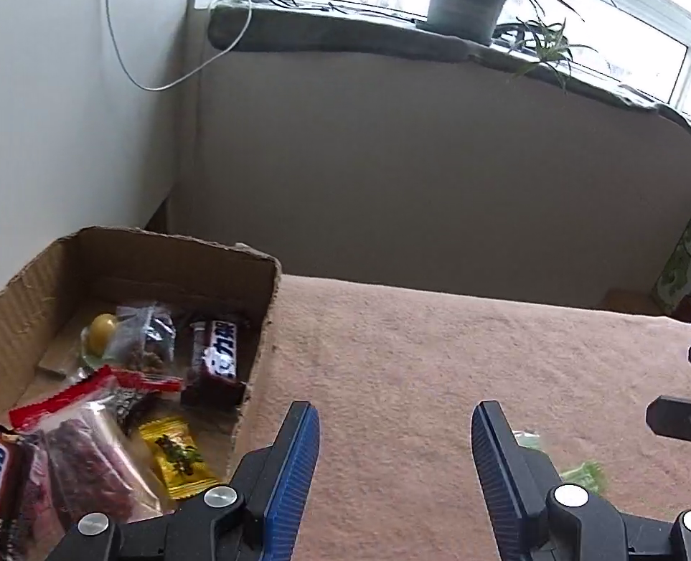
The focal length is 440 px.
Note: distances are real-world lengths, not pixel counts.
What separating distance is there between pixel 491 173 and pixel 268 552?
2.548ft

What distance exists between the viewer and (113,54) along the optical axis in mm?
408

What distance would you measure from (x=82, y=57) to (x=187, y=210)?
0.460m

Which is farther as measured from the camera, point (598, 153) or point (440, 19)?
point (598, 153)

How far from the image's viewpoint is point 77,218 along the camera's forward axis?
0.420 metres

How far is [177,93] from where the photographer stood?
657mm

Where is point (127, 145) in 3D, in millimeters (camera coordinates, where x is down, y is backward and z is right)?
(-179, -518, -293)

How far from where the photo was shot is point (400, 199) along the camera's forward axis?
0.781 meters

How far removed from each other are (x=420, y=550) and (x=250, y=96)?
68.3cm

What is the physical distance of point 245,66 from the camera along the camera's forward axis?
648 millimetres

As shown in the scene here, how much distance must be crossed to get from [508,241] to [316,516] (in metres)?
0.743

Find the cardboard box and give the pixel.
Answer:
(259,325)

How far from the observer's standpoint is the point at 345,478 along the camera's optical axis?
0.226 meters

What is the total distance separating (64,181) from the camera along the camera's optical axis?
0.379m

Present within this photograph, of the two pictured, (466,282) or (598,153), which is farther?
(466,282)

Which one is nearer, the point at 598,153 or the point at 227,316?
the point at 227,316

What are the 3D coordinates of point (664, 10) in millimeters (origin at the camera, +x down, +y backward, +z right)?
(-1045, -1096, 1147)

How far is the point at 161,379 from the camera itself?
0.236 meters
